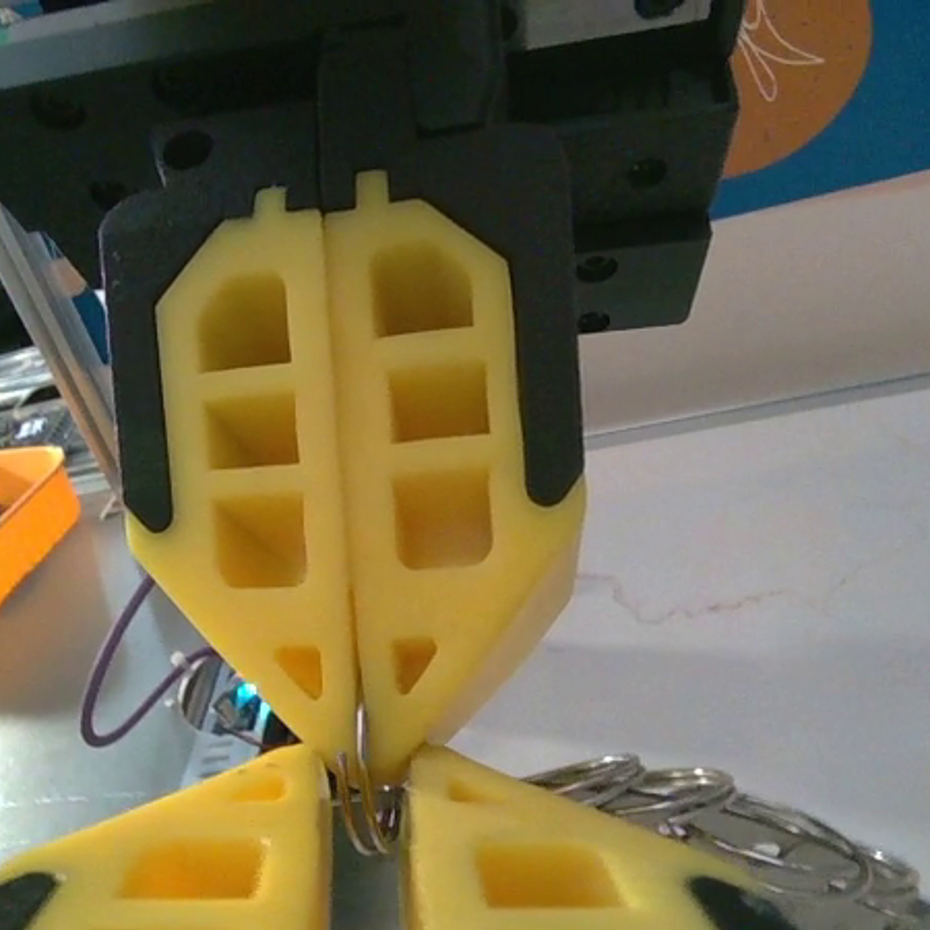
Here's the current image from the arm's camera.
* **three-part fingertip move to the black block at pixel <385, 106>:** Right: 0.1 in, then up: 2.8 in, then forward: 1.1 in.
